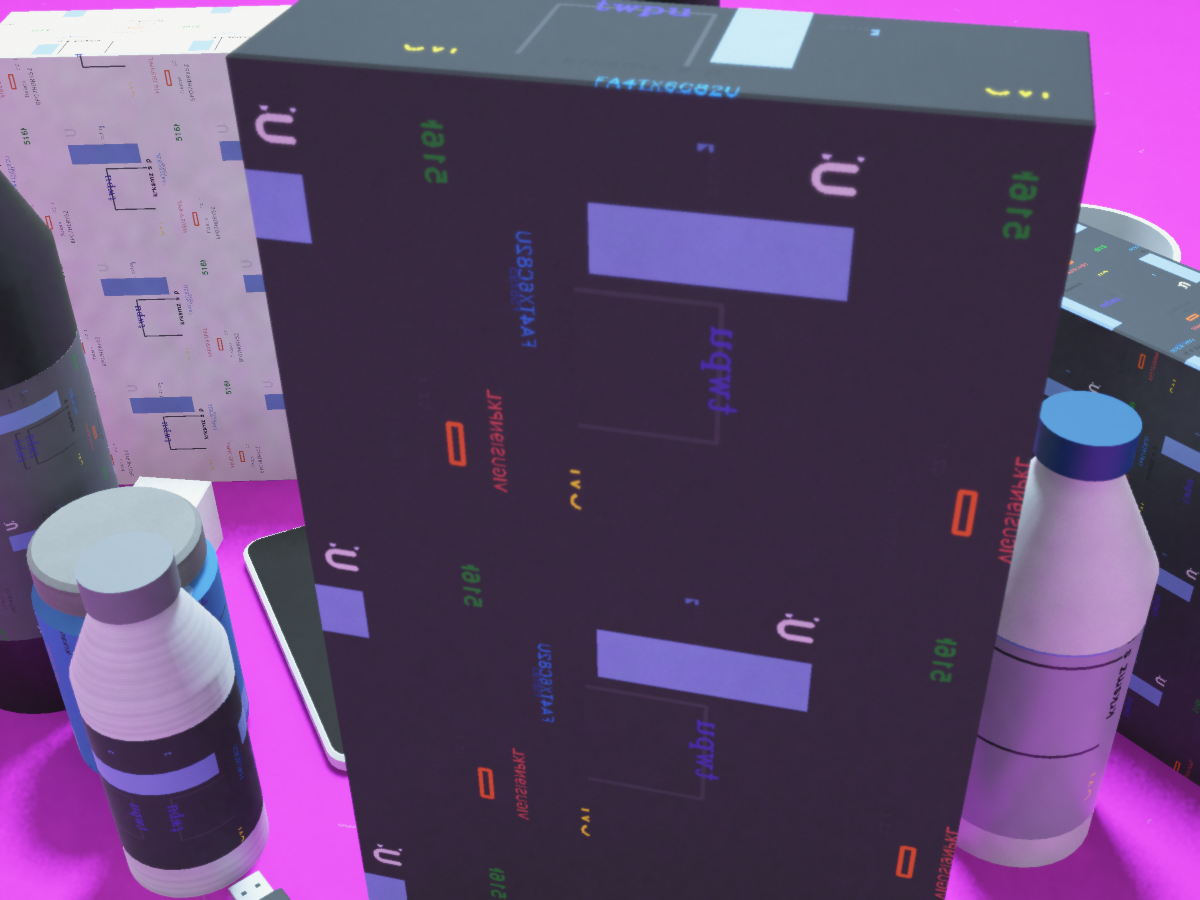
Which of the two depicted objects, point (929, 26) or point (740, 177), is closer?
point (740, 177)

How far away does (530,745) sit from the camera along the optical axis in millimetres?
416

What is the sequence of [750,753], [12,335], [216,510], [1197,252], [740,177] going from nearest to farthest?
[740,177] → [750,753] → [12,335] → [216,510] → [1197,252]

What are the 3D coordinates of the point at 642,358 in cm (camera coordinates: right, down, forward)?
(1.0, -2.1, 33.0)

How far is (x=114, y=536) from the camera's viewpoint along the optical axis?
1.497ft

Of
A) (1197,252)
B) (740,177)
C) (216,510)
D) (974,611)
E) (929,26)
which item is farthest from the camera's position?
(1197,252)

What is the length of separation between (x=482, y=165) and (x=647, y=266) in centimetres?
4.2

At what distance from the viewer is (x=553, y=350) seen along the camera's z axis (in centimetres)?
33.5

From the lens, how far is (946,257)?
297 mm

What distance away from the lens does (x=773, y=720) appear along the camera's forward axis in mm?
386

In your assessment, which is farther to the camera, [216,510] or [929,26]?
[216,510]

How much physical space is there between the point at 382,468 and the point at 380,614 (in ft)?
0.170

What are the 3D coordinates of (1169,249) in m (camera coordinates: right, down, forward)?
(0.260, -0.091, 0.651)

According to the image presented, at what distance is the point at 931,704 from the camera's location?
0.368 m

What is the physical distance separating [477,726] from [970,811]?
192 mm

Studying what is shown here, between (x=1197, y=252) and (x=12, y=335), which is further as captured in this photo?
(x=1197, y=252)

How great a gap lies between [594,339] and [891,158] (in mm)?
81

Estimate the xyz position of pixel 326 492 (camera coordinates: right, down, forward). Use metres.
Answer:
(-0.073, 0.011, 0.379)

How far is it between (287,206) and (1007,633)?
0.859ft

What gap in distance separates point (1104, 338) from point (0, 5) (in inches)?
45.55

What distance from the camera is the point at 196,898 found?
501 millimetres

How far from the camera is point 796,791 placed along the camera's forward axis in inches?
15.71

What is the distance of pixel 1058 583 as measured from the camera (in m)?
0.438
